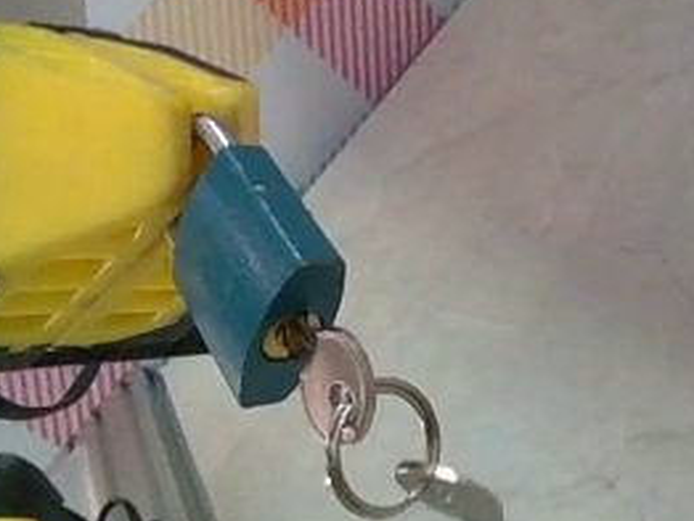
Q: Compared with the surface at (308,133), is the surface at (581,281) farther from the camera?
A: no
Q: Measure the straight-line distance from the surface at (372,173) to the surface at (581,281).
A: 0.263 m
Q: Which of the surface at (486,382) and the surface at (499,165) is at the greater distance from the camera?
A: the surface at (499,165)
